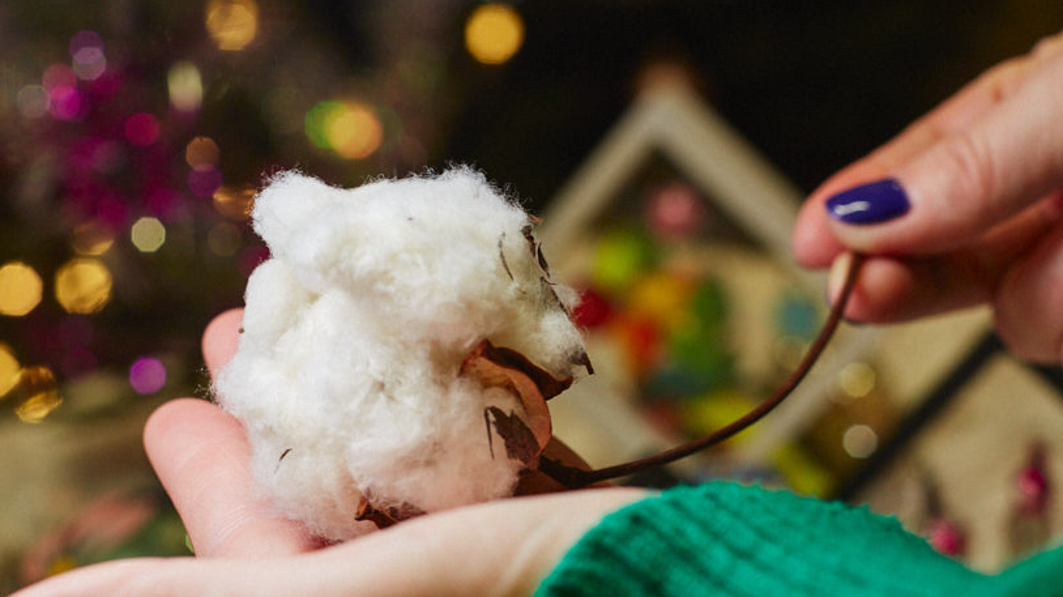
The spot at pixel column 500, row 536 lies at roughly 20 cm from the camera.
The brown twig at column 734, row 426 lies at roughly 25 cm from the camera.
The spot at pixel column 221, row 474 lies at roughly 24 cm from the camera.
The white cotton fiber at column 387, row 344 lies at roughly 21 cm from the camera.
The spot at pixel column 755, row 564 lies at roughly 20 cm from the camera.
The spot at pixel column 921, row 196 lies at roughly 31 cm from the camera.
